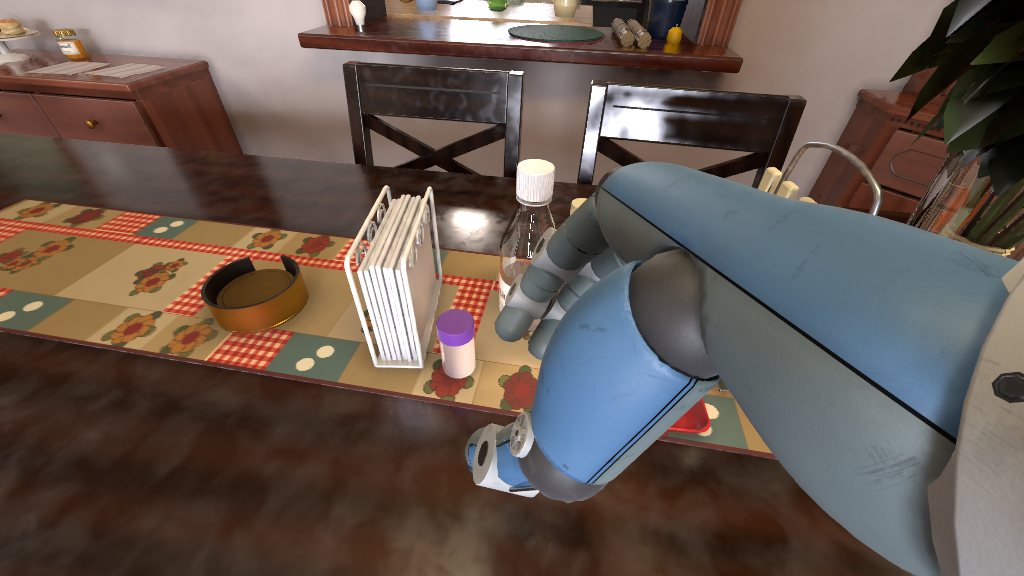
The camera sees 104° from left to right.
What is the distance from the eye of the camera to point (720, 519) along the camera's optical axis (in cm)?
35.4

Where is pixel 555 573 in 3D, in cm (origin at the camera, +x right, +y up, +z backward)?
(3.4, -22.5, -32.0)

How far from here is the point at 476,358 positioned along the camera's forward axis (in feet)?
1.58

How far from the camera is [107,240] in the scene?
0.65m

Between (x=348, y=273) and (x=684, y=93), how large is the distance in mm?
732

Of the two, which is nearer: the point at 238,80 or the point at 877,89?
the point at 877,89

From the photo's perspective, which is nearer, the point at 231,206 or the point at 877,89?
the point at 231,206

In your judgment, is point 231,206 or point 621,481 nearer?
point 621,481

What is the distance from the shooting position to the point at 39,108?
1.45m

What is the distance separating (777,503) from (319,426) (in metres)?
0.44

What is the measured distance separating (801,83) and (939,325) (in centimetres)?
173.3

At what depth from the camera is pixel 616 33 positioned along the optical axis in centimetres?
136.6

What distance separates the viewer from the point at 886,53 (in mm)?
1281

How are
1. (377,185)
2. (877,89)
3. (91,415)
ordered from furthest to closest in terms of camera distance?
(877,89) → (377,185) → (91,415)

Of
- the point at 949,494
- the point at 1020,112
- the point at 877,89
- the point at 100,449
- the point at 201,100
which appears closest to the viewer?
the point at 949,494

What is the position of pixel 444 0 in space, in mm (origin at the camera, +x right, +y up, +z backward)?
(-317, 1350, -1908)

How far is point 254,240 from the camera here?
658mm

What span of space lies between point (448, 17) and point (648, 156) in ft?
3.21

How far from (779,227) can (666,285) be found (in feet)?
0.10

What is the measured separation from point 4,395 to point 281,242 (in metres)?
0.34

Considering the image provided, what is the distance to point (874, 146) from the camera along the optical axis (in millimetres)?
1285

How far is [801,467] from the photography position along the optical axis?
7.9 centimetres

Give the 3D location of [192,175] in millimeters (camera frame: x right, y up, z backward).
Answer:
(-656, 231, -835)
